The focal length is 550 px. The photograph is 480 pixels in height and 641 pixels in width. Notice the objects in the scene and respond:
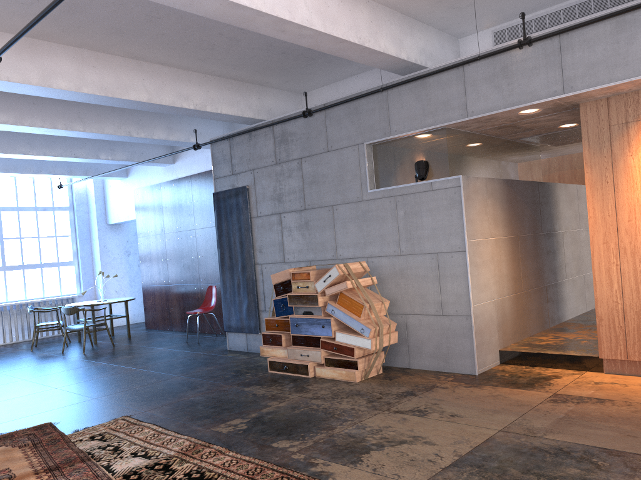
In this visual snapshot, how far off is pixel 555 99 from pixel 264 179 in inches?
165

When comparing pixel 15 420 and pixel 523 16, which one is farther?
pixel 15 420

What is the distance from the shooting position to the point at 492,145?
22.8 ft

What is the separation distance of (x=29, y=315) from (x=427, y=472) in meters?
11.5

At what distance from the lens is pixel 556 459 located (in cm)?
359

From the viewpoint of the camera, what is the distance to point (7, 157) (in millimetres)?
9344

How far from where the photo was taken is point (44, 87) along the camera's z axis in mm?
5940

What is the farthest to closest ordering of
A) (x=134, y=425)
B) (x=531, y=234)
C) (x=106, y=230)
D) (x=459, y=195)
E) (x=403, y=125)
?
(x=106, y=230) > (x=531, y=234) > (x=403, y=125) > (x=459, y=195) > (x=134, y=425)

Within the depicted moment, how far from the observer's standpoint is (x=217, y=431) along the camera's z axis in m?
4.76

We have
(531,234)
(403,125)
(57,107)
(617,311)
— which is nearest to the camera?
(617,311)

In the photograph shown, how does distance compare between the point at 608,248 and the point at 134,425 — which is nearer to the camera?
the point at 134,425

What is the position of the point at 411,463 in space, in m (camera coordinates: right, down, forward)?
(0.46, 1.42, 3.73)

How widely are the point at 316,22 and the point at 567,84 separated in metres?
2.37

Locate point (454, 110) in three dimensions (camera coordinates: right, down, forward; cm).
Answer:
(117, -151, 589)

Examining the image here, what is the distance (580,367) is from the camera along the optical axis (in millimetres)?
5733

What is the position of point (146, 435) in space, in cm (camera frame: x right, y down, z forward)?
(-169, 157, 473)

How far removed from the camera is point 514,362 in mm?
6207

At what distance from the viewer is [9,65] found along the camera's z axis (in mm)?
5688

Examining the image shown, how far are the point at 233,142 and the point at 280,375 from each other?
3719 mm

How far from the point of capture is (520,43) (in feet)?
17.3

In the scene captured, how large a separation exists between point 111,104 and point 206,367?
11.8 ft

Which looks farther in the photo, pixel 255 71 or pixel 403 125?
pixel 255 71

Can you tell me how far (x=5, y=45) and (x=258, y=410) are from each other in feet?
12.2
